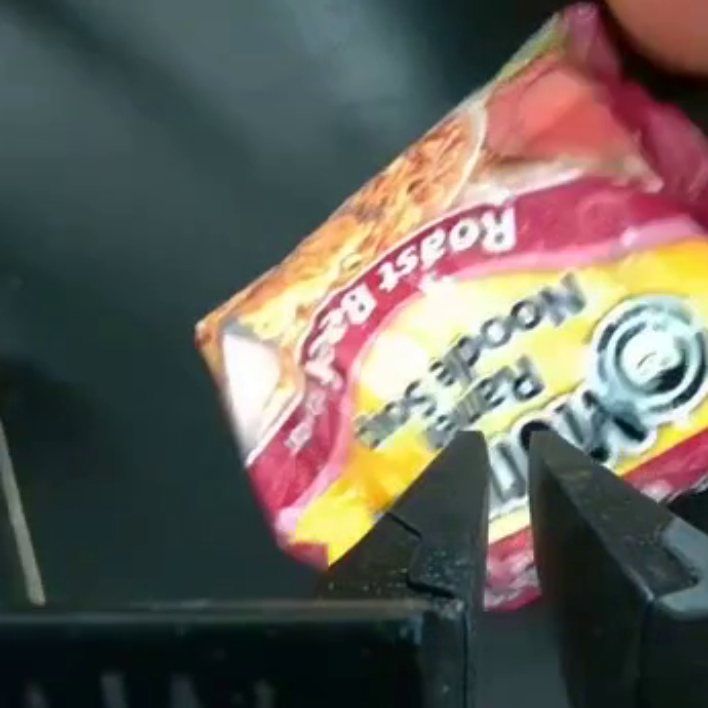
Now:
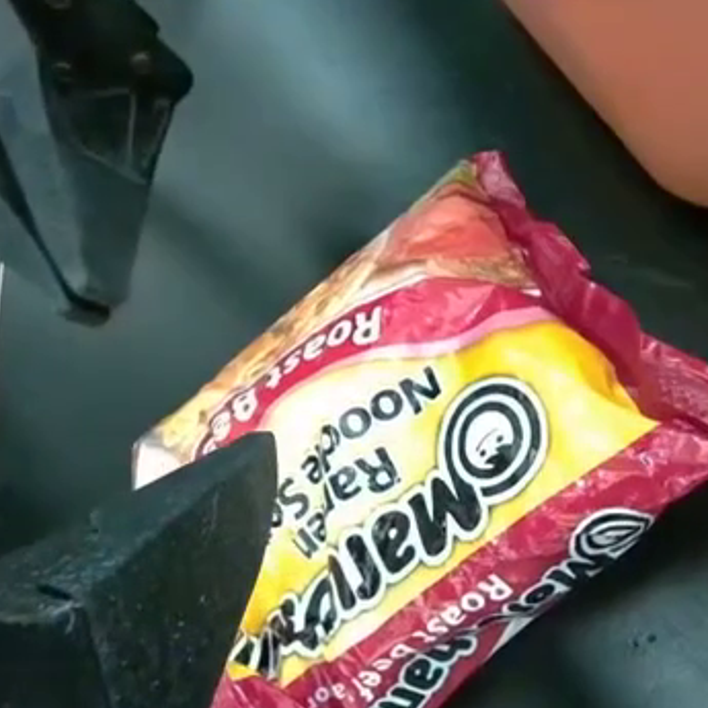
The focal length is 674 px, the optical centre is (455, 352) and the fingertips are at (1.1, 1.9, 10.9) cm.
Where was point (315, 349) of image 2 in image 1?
[435, 249]
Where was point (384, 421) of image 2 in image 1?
[525, 331]
